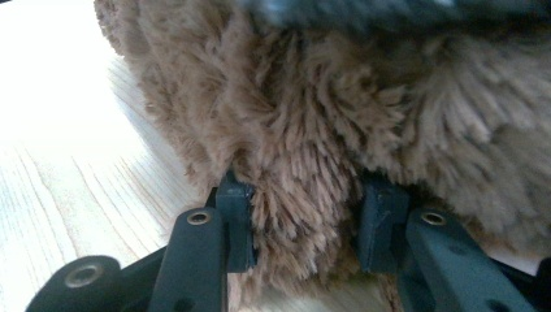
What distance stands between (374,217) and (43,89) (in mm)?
270

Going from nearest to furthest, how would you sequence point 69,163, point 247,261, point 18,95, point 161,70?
point 247,261 → point 161,70 → point 69,163 → point 18,95

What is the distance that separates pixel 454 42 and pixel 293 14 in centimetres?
3.5

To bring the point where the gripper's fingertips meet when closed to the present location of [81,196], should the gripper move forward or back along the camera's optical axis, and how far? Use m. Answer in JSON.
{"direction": "forward", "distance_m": 0.042}

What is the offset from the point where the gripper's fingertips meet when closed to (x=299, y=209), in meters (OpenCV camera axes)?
(-0.002, 0.008, -0.035)

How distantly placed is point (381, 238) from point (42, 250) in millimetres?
155

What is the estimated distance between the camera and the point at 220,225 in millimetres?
67

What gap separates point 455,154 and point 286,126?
1.59 inches

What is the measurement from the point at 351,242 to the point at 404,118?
0.132ft

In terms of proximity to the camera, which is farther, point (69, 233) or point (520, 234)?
point (69, 233)

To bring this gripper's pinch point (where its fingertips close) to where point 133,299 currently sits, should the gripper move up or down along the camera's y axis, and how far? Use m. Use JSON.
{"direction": "down", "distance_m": 0.023}

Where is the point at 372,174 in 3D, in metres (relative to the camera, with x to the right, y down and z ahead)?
(0.027, 0.005, 0.079)

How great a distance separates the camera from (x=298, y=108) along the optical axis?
0.240ft

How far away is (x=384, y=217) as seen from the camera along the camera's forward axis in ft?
0.241

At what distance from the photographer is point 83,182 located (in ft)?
0.528

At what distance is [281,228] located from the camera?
0.079 m

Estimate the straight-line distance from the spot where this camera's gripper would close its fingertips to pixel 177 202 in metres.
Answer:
0.072

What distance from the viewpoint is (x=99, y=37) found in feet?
0.922

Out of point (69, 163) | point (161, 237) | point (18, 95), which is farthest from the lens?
point (18, 95)

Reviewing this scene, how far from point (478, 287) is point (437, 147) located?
0.030m

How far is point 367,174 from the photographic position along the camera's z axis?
79mm

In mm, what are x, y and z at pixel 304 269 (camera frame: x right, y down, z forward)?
(9, 33, 82)

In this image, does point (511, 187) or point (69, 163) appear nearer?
point (511, 187)

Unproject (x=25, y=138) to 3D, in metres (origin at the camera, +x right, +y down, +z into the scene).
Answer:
(-0.168, -0.012, 0.188)

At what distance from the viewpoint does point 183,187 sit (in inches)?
6.08

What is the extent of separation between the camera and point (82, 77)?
0.233 meters

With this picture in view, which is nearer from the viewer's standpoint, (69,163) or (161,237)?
(161,237)
